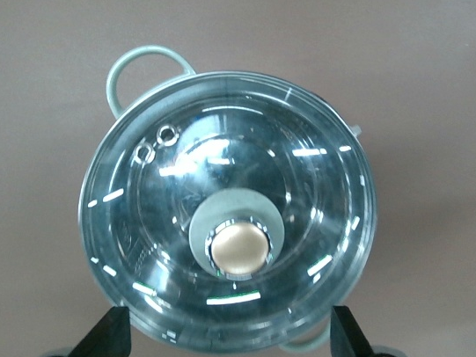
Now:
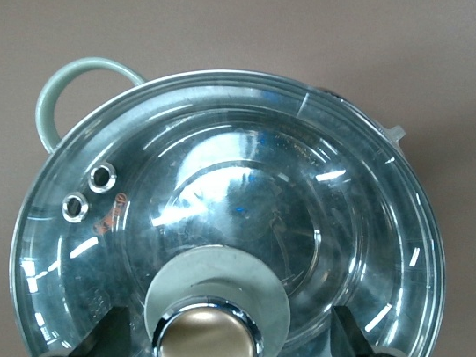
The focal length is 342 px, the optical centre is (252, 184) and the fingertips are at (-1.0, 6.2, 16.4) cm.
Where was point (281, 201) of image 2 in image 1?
[265, 167]
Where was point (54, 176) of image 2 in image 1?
[124, 131]
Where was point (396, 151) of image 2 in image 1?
[355, 140]
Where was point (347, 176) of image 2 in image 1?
[316, 154]
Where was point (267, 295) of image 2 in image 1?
[272, 222]
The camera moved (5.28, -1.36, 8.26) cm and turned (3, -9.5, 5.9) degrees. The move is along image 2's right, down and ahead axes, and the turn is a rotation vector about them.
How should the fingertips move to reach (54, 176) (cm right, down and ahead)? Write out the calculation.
In image 1: (124, 131)
Lens distortion: small
Without the rotation = (124, 131) rotated by (-3, 9.5, -5.9) degrees = (182, 161)
Shift in x = 182 − 54 = 128 px
Pixels from centre = 182 − 252 = -70 px
Depth = (focal length × move right − pixels from centre × move ahead) / shift = (342 × 5.28 − (-70) × 8.26) / 128 = (1805.76 − (-578.2)) / 128 = 2383.96 / 128 = 18.6 cm
Right of the camera = (x − centre x) × depth / focal length = (54 − 252) × 18.6 / 342 = -10.8 cm
Down from the camera = (y − centre y) × depth / focal length = (176 − 184) × 18.6 / 342 = -0.4 cm
From the fingertips = (right, down, depth) − fingertips = (-10.8, -0.4, 18.6) − (-1.0, 6.2, 16.4) = (-9.8, -6.6, 2.2) cm
Would closing now pinch that exact spot? no
